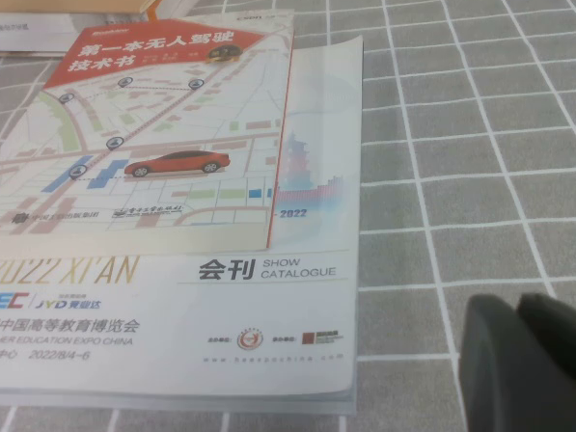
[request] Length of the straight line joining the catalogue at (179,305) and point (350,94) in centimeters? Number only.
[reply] 18.5
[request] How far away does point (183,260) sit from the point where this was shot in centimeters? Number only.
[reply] 29.0
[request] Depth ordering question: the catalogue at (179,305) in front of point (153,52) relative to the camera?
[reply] yes
